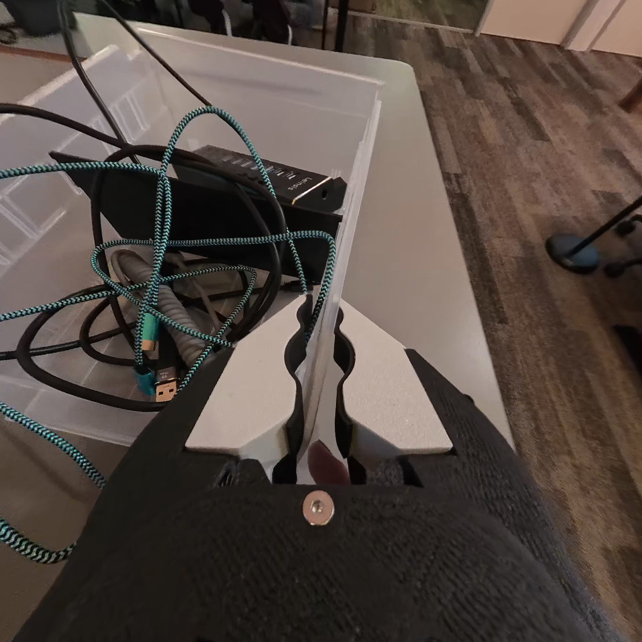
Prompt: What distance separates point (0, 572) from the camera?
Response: approximately 13.9cm

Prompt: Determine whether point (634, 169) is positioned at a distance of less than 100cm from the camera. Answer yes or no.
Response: no

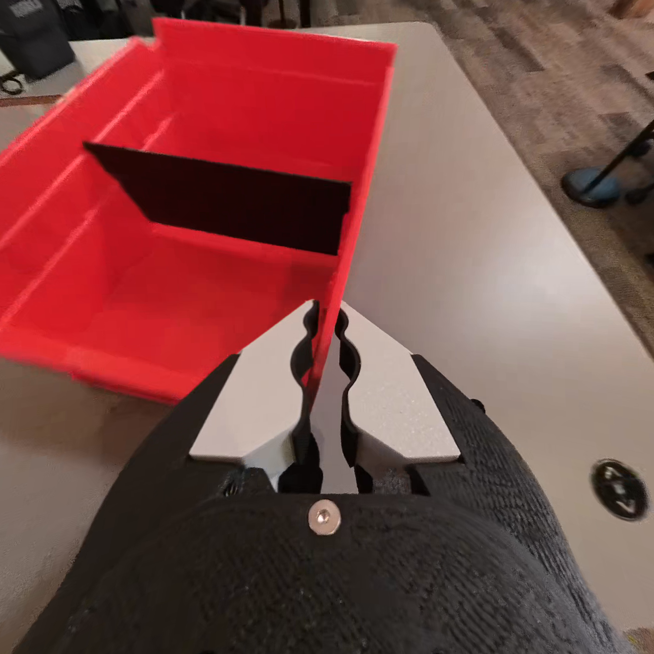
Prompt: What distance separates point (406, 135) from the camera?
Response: approximately 33.7cm

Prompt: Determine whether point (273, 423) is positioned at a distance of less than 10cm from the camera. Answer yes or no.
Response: yes

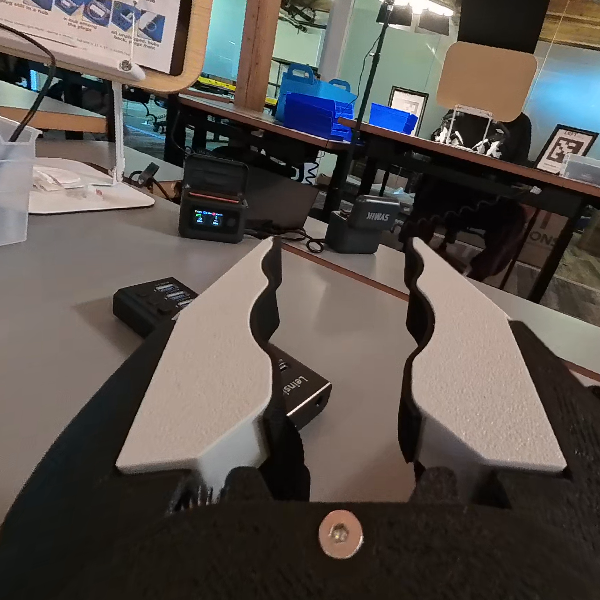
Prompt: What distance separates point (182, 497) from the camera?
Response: approximately 6.5cm

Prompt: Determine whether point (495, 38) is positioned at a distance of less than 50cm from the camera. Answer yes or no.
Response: no

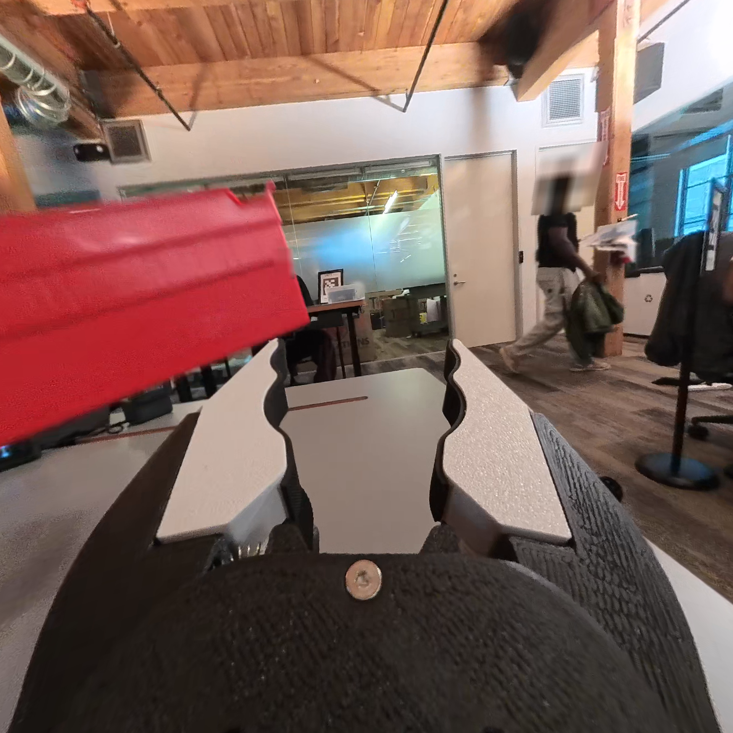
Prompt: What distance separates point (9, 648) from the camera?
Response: approximately 19.5cm

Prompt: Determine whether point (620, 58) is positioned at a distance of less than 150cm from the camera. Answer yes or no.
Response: no

